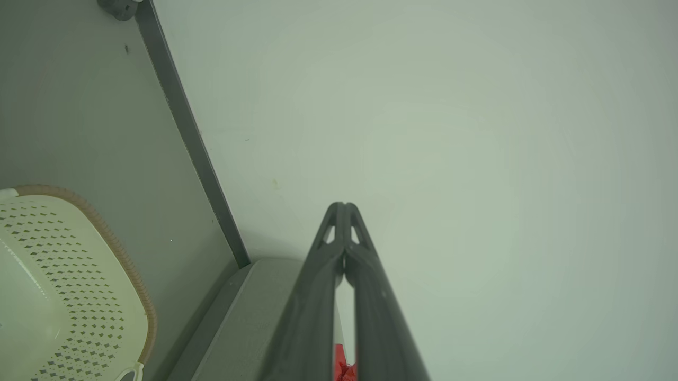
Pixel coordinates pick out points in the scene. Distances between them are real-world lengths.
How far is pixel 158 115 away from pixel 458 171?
0.71 metres

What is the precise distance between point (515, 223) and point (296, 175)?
1.808 feet

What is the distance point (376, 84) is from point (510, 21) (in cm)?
26.7

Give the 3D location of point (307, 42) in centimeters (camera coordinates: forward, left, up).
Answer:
(50.1, 6.4, 31.2)

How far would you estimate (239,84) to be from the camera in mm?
547

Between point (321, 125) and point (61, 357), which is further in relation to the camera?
point (321, 125)

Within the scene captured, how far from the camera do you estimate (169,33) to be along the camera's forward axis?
504mm

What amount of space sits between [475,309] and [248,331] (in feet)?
2.11

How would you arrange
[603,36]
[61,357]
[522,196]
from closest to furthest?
[61,357], [603,36], [522,196]

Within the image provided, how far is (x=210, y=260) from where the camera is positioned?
0.75 metres

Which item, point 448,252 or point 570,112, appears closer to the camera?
point 570,112

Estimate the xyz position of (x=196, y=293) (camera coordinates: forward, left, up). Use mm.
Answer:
(684, 387, -252)

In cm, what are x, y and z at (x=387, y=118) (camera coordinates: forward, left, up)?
(56.4, -10.5, 18.1)

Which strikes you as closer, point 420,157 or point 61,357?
point 61,357

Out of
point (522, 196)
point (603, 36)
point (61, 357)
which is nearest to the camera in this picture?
point (61, 357)

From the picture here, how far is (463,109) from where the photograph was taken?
54.0 centimetres

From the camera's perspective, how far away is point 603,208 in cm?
56.0

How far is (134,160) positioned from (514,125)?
0.80 m

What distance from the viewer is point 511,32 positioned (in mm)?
467

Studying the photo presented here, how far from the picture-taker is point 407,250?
703 mm

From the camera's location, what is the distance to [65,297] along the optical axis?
0.34 metres

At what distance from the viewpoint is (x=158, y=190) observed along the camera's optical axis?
1.902 ft

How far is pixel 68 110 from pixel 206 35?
0.28 meters
